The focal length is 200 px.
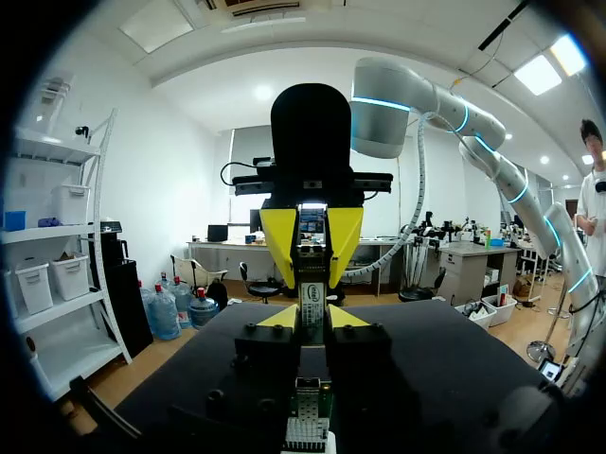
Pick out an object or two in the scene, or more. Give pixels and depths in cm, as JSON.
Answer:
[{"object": "optical module", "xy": [309, 296], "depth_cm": 9.5}]

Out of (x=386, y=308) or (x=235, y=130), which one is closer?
(x=386, y=308)

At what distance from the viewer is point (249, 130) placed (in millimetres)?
2897

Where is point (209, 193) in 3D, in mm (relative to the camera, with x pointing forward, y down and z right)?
(2880, -614, -1661)

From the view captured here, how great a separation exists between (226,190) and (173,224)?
3.697ft

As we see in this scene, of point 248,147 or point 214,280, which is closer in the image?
point 214,280

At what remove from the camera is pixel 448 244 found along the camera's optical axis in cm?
174.6

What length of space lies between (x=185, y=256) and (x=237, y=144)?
6.446ft

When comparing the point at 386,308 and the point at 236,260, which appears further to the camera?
the point at 236,260

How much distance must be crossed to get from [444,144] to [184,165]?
401.5 centimetres

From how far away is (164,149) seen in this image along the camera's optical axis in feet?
5.678

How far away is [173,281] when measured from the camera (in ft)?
5.462

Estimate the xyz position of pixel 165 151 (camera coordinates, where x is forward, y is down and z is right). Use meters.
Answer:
(1.758, -0.951, -1.758)

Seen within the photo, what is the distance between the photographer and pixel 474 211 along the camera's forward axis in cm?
237.0

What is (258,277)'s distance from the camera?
2945 mm

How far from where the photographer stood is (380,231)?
281.8cm

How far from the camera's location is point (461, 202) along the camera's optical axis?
101.62 inches

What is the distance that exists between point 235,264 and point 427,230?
108.18 inches
